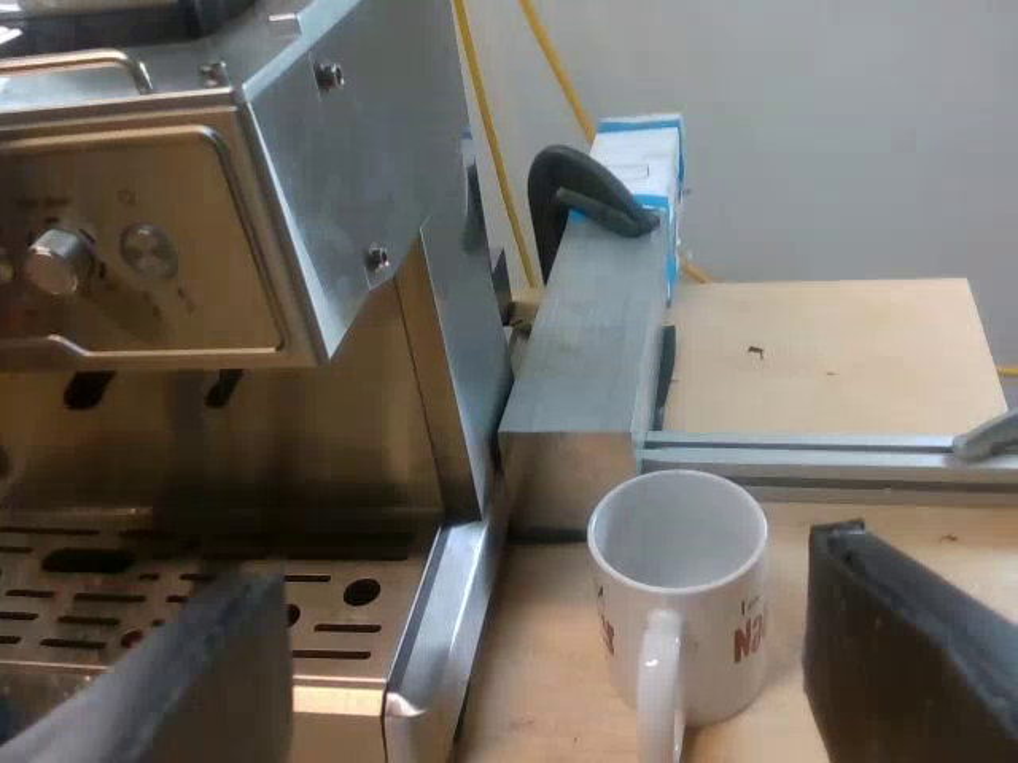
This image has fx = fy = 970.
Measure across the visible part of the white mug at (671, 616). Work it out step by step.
Real size ≈ 7.4 cm
Endpoints: (600, 616), (767, 616)
Size in pixels = 767 - 600 = 167 px
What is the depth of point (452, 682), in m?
0.447
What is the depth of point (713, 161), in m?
1.152
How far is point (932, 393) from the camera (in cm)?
64.3
